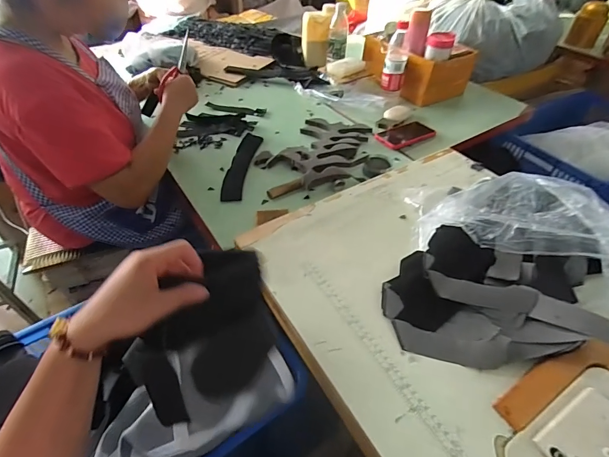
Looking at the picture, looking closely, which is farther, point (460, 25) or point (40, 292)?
point (40, 292)

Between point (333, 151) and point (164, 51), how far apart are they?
30.99 inches

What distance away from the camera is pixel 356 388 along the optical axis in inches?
17.75

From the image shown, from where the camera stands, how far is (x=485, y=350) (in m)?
0.480

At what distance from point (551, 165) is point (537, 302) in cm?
92.4

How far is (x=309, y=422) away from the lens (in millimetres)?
953

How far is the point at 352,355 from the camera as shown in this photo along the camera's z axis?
48.5 cm

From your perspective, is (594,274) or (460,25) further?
(460,25)

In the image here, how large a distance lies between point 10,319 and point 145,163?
108.1 centimetres

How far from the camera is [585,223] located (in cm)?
54.3

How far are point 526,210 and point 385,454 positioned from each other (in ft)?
1.403

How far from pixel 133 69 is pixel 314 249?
1.035 meters

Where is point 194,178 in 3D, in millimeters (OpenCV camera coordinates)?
(-262, -120, 825)

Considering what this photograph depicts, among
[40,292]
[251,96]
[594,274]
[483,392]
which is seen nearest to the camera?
[483,392]

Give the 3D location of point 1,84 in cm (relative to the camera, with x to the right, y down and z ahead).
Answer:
(-52.3, -24.8, 56.9)

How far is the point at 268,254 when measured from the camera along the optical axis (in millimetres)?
584

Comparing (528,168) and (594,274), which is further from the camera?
(528,168)

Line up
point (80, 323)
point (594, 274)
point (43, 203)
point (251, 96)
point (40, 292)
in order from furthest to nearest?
1. point (40, 292)
2. point (251, 96)
3. point (43, 203)
4. point (594, 274)
5. point (80, 323)

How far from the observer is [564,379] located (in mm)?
457

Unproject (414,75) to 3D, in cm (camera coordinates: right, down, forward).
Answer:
(32.8, -46.1, 106.4)

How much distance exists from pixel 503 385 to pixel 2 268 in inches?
67.91

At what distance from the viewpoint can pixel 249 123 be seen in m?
0.991

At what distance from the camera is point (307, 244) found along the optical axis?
61.4cm
